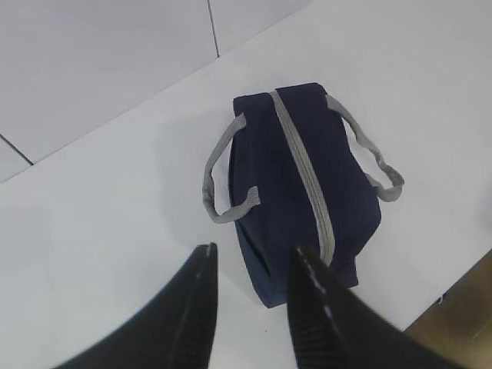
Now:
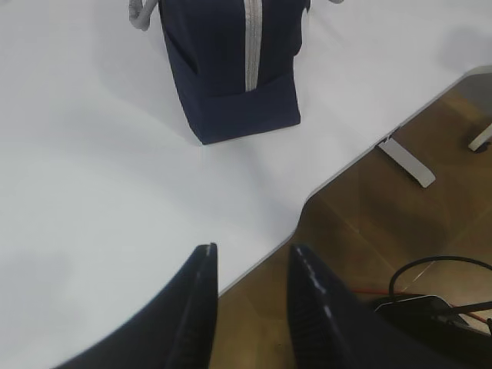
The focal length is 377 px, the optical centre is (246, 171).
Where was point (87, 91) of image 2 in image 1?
[156, 241]
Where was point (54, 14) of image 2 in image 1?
[122, 154]
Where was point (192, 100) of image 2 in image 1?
[259, 278]
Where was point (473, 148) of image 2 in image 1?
out of view
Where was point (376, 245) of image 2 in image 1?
hidden
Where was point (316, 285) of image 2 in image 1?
on the gripper
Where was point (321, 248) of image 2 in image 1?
hidden
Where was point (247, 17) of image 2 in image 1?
[321, 253]
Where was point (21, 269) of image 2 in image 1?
out of view
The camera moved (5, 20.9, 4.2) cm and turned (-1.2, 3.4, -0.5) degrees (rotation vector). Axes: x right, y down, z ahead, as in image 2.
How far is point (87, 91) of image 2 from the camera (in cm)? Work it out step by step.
Match in image 1: (156, 241)
Lens distortion: small
Corrected for the turn = (156, 241) rotated by (1.2, -3.4, 0.5) degrees = (132, 233)
Shift in y = 233 - 91 = 142 px
Pixels from centre = 233 - 171 = 62 px
Depth = (focal length * move down - pixels from centre * move ahead) / shift = (377 * 20.9 - 62 * 4.2) / 142 = (7879.3 - 260.4) / 142 = 7618.9 / 142 = 53.7 cm
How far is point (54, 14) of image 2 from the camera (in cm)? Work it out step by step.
Match in image 1: (122, 154)
Lens distortion: small
Corrected for the turn = (122, 154) rotated by (1.2, -3.4, 0.5) degrees = (97, 144)
Shift in y = 144 - 14 = 130 px
Pixels from centre = 144 - 171 = -27 px
Depth = (focal length * move down - pixels from centre * move ahead) / shift = (377 * 20.9 - (-27) * 4.2) / 130 = (7879.3 - (-113.4)) / 130 = 7992.7 / 130 = 61.5 cm
